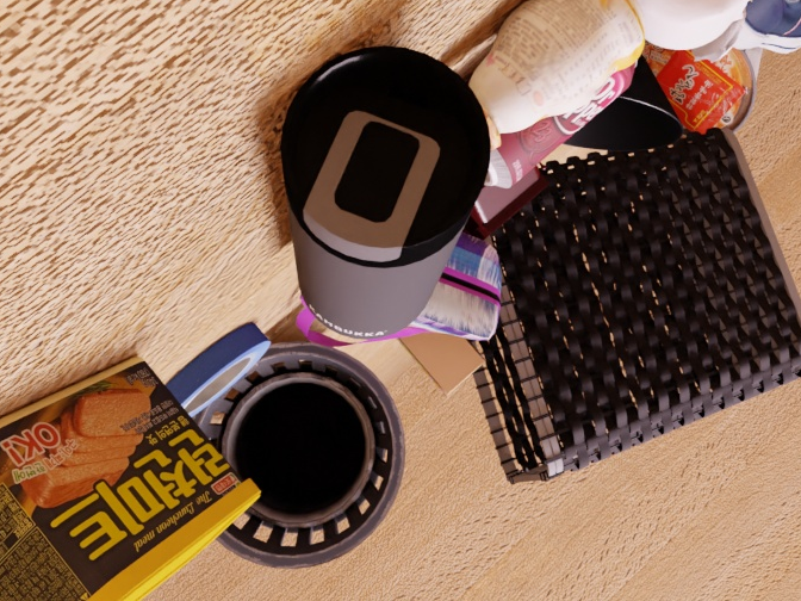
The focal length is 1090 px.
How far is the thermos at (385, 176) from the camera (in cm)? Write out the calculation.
Edges: (381, 46), (381, 338)
Actual span across the view ≈ 14.3 cm
Span in pixels = 338 - 46 = 292 px
Distance = focal length * actual span / span in pixels = 1090 * 14.3 / 292 = 53.4 cm
